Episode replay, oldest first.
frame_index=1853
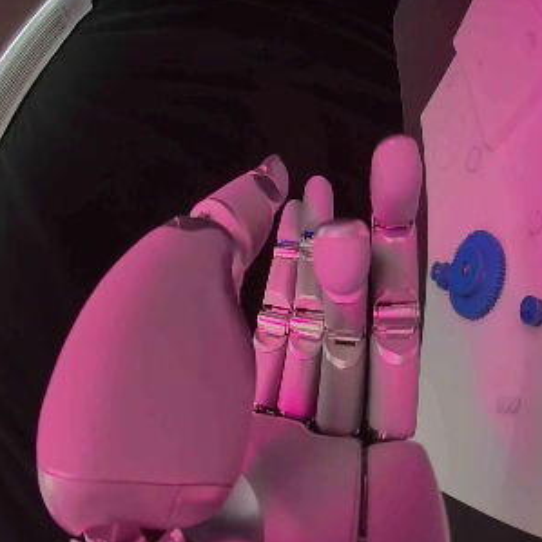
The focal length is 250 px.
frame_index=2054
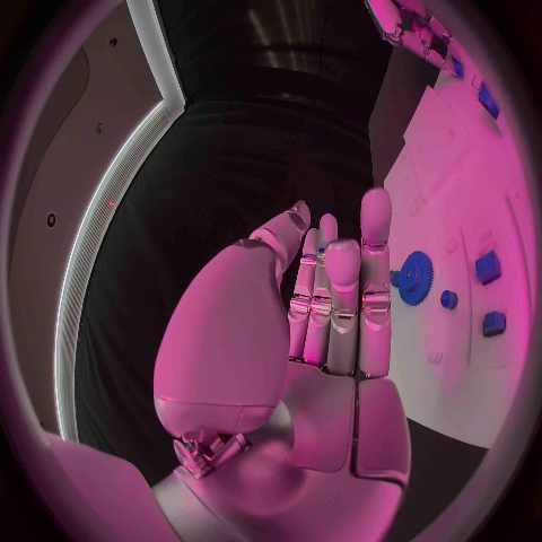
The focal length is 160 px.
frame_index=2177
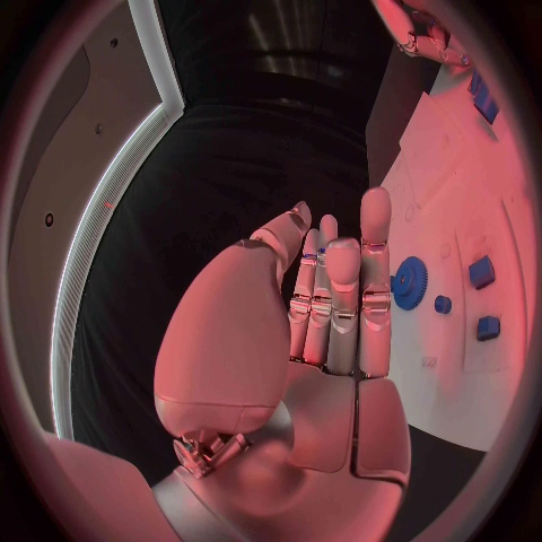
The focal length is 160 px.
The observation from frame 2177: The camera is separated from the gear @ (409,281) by 14.9 centimetres.
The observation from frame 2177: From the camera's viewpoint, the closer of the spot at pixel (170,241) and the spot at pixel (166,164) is the spot at pixel (170,241).
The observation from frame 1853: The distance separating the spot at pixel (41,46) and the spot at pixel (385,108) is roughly 171.5 centimetres.
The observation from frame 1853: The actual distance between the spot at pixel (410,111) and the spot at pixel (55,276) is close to 95.9 centimetres.
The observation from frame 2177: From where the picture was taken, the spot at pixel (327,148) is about 77.8 centimetres away.
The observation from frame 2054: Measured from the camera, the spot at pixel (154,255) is 68.1 centimetres away.
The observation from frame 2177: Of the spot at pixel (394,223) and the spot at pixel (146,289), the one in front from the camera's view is the spot at pixel (394,223).
